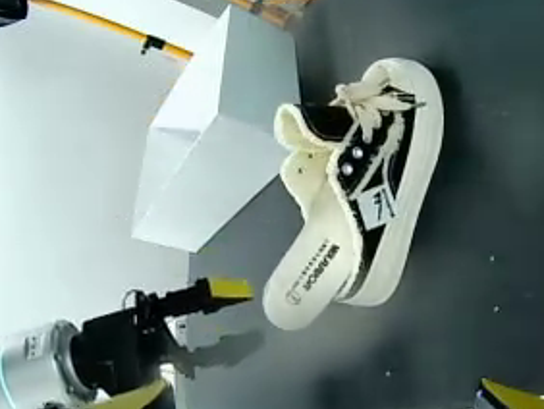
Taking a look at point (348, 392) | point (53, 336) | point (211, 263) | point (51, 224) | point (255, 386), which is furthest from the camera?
point (51, 224)

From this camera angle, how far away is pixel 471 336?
0.929 ft

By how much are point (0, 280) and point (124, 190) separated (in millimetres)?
660

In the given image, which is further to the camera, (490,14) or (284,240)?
(284,240)

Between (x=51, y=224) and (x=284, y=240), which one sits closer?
(x=284, y=240)

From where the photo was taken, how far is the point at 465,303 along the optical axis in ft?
0.975

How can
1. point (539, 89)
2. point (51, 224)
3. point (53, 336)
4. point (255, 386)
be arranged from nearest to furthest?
point (539, 89)
point (53, 336)
point (255, 386)
point (51, 224)

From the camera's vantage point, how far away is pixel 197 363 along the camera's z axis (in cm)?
70.2

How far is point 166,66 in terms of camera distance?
78.76 inches

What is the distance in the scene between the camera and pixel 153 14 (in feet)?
6.554

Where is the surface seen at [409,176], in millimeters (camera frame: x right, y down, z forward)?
(120, -26, 342)

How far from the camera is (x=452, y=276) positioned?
0.316 meters

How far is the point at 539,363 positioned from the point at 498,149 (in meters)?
0.182

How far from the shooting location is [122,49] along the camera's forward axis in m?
1.886

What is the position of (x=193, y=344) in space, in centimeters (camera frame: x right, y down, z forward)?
(-15.4, 26.1, 73.5)

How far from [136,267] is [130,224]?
0.181m

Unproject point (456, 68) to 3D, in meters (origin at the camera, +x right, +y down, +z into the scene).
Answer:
(0.184, -0.146, 0.374)

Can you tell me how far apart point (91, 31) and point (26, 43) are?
35.4 centimetres

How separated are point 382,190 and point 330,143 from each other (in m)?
0.059

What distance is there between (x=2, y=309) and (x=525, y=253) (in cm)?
160.7

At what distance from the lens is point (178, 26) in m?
2.073

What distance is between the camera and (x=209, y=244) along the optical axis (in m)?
0.779

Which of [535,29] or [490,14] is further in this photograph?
[490,14]
